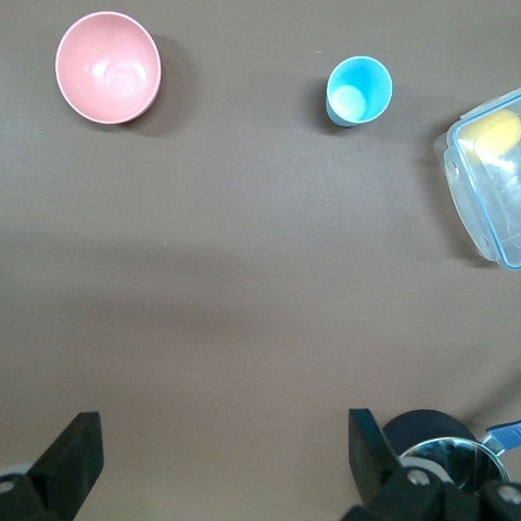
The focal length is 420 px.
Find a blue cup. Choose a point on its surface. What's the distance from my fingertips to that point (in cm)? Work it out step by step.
Where the fingertips would meet: at (226, 415), depth ~ 16.4 cm
Blue cup: at (358, 86), depth ~ 55.6 cm
Ahead = object depth - fingertip depth = 55.6 - 16.4 = 39.2 cm
Right of the fingertips ~ 14.9 cm
Down from the fingertips ~ -29.4 cm
Straight-line distance = sqrt(ahead**2 + right**2 + down**2) = sqrt(39.2**2 + 14.9**2 + (-29.4)**2) = 51.2 cm
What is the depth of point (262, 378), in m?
0.63
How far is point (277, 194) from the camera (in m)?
0.59
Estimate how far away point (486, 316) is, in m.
0.61
